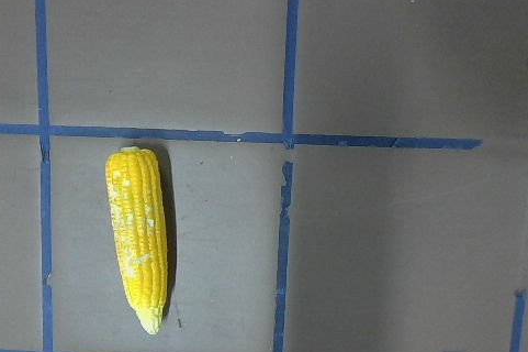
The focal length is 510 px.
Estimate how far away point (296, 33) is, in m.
0.474
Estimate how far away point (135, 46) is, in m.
0.480
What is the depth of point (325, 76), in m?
0.480
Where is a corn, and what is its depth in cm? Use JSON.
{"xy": [138, 220], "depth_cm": 45.8}
